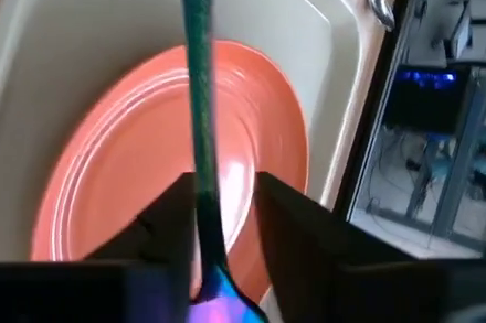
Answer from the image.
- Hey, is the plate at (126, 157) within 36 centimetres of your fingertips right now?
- yep
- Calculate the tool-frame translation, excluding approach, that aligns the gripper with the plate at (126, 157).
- left 5.8 centimetres; down 5.4 centimetres
